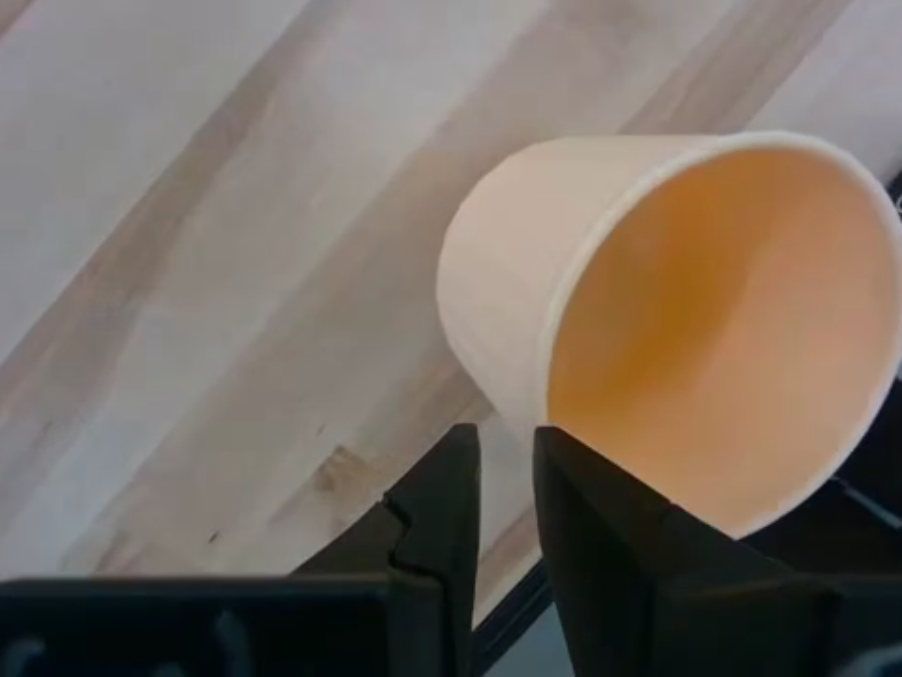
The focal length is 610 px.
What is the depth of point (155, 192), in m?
0.161
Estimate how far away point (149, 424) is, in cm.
18.1
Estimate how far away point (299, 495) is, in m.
0.204
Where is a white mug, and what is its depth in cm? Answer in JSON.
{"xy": [686, 303], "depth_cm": 16.8}
